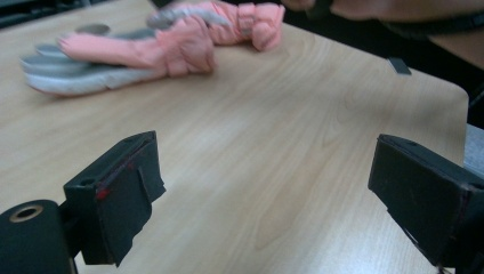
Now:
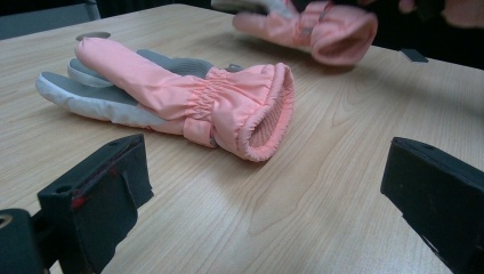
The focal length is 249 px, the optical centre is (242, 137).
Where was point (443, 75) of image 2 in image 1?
[422, 91]
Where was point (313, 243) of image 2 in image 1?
[303, 256]
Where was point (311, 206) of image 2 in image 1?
[302, 224]
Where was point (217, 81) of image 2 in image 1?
moved
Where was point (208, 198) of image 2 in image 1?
[221, 216]
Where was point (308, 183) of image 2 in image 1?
[301, 203]
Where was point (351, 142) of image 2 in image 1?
[337, 163]
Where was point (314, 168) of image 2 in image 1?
[306, 189]
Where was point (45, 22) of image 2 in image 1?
out of view
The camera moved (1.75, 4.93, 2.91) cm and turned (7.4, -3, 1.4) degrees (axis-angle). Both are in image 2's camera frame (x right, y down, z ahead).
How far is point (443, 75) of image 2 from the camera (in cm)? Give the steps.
Match in image 1: (422, 91)
Lens distortion: small
With the camera's turn undone = (422, 91) rotated by (-7.4, 3, -1.4) degrees = (439, 118)
Shift in y = 118 - 75 = 43 px
Pixels from centre = 118 - 137 = -19 px
Depth = (focal length × move down - pixels from centre × move ahead) / shift = (249 × 4.93 - (-19) × 2.91) / 43 = (1227.57 - (-55.29)) / 43 = 1282.86 / 43 = 29.8 cm
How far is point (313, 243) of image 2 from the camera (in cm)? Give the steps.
Match in image 1: (303, 256)
Lens distortion: small
With the camera's turn undone = (303, 256) rotated by (-7.4, 3, -1.4) degrees = (326, 299)
Shift in y = 299 - 243 = 56 px
Pixels from centre = 299 - 137 = 162 px
Depth = (focal length × move down - pixels from centre × move ahead) / shift = (249 × 4.93 - 162 × 2.91) / 56 = (1227.57 - 471.42) / 56 = 756.15 / 56 = 13.5 cm
